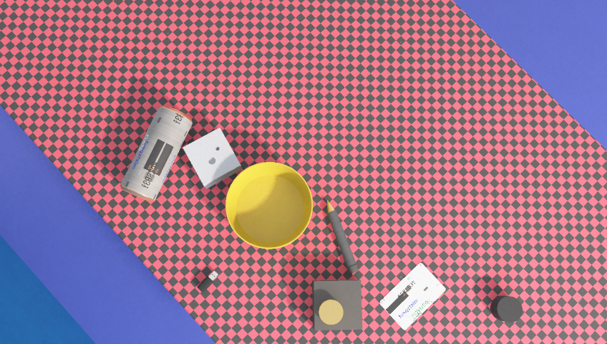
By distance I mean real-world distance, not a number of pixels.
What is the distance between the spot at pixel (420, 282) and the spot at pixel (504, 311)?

4.8 in.

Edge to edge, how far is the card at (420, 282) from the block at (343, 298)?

1.2 in.

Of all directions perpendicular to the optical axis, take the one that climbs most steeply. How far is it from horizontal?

10 deg.

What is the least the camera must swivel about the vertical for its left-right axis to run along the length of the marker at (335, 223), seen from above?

70 deg.

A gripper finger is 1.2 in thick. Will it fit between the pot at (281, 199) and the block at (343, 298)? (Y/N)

Y.

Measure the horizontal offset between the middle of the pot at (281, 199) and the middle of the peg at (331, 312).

6.6 in.

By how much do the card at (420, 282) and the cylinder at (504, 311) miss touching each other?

2.7 in.

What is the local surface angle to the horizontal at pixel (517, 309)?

0 deg.

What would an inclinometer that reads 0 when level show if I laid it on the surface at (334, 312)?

0 deg.

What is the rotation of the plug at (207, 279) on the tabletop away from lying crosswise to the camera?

47 deg.

